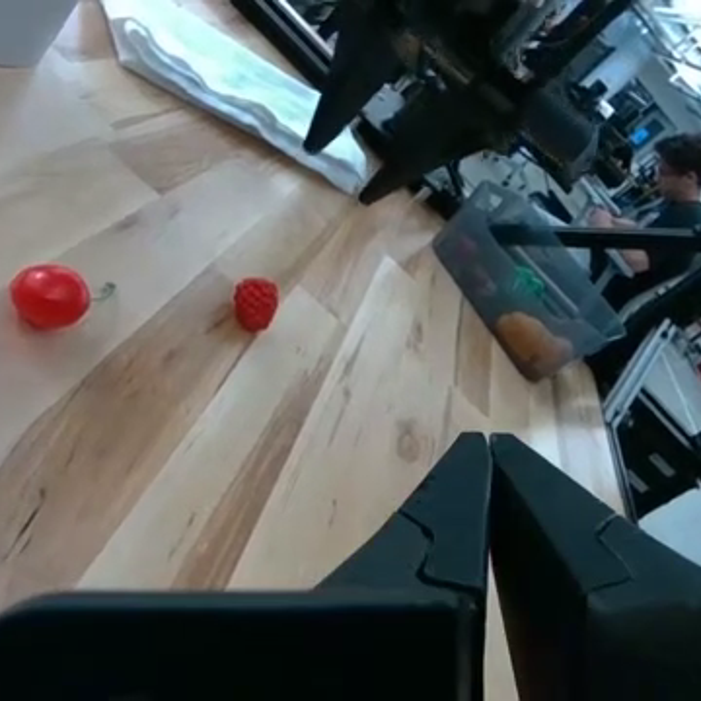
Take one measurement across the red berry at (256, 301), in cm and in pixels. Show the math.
True span ≈ 2.8 cm
Edges: (256, 279), (256, 332)
Span in pixels = 332 - 279 = 53 px
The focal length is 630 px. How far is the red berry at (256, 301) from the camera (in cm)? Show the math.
Depth = focal length * true span / span in pixels = 630 * 2.8 / 53 = 33.3 cm
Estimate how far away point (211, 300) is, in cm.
32.7
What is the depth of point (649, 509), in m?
0.905
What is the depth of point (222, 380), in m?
0.297
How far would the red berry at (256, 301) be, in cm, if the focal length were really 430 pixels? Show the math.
Depth = focal length * true span / span in pixels = 430 * 2.8 / 53 = 22.7 cm
